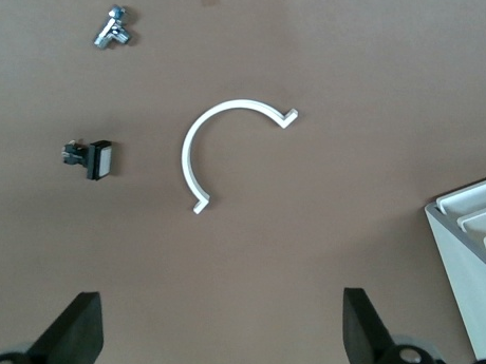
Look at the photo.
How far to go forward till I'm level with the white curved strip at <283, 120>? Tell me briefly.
That'd be 15.3 in.
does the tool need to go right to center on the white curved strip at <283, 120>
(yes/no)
Yes.
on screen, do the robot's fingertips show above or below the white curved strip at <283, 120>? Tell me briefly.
The robot's fingertips appear below the white curved strip at <283, 120> in the frame.
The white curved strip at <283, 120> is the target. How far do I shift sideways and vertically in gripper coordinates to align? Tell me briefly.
Go 2.1 in to the right and 2.3 in up.
